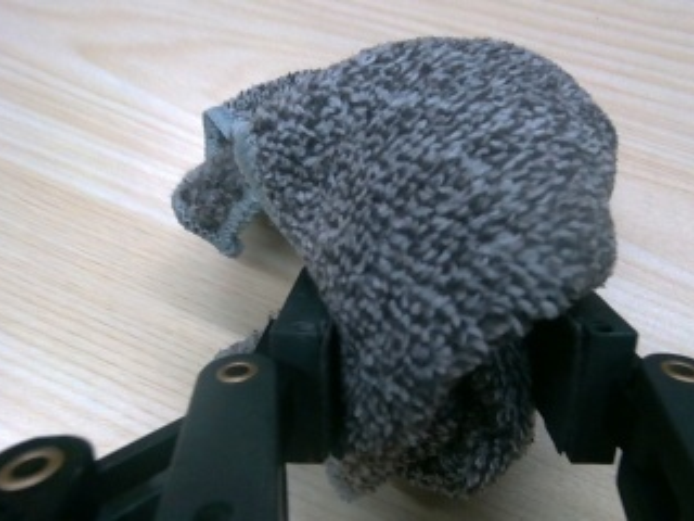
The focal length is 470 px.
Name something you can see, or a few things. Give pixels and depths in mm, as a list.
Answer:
- cloth (443, 218): 64 mm

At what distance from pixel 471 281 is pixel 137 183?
0.13 meters

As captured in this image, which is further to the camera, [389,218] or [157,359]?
[157,359]

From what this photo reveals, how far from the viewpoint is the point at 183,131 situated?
6.46 inches

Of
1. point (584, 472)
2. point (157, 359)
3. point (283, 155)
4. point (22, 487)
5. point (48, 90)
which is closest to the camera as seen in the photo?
point (22, 487)

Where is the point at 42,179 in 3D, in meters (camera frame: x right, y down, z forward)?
(-0.096, -0.026, 0.158)

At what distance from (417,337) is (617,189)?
0.377 feet

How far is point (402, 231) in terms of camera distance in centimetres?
6.7

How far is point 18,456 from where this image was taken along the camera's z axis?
59 millimetres

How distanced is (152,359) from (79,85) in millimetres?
111

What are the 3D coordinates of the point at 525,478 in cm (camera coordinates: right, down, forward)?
(4.2, 5.1, 10.7)

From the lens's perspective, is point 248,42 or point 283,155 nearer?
point 283,155

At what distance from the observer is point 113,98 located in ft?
0.57

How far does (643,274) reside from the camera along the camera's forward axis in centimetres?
12.9

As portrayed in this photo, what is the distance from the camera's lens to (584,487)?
0.10 meters

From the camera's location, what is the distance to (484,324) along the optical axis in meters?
0.06

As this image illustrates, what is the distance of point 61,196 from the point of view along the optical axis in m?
0.15

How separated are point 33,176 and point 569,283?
164 millimetres
